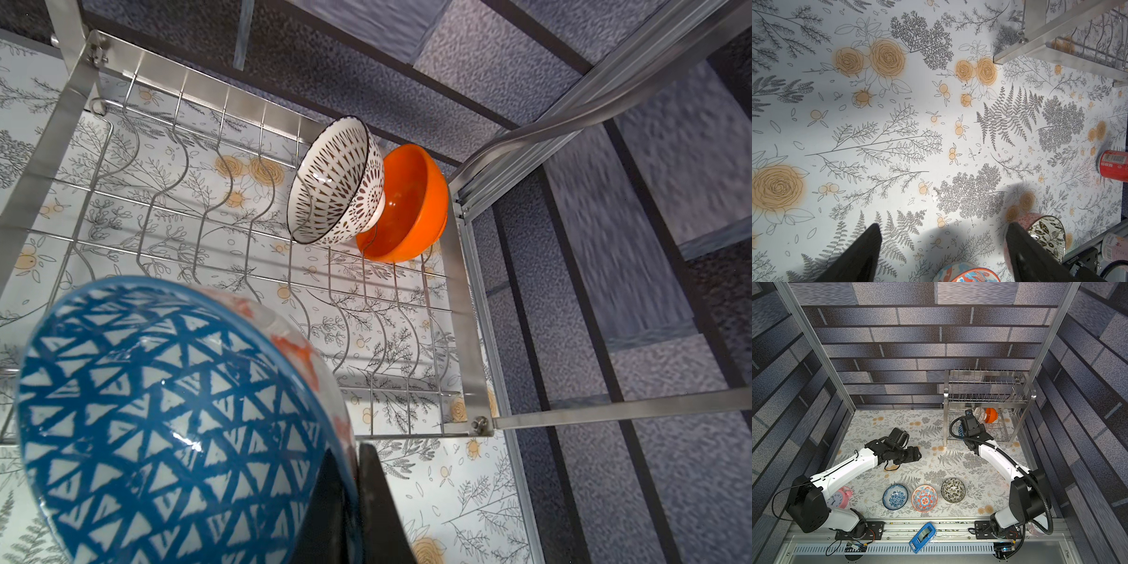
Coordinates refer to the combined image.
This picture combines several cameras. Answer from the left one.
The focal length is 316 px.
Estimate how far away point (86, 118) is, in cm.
29.4
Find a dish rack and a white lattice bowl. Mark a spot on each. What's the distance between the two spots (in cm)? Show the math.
Dish rack: pixel (5, 235), depth ≈ 18.3 cm
White lattice bowl: pixel (337, 182), depth ≈ 33.7 cm
Offset in the image plane ≈ 20.3 cm
Depth offset = 33.7 − 18.3 = 15.4 cm
Total distance = √(offset in the image plane² + depth offset²) = √(20.3² + 15.4²) = 25.5 cm
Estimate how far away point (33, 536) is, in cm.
18.7
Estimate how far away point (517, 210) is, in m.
0.503
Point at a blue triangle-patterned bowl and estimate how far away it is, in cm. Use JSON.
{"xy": [165, 406], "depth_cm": 12.3}
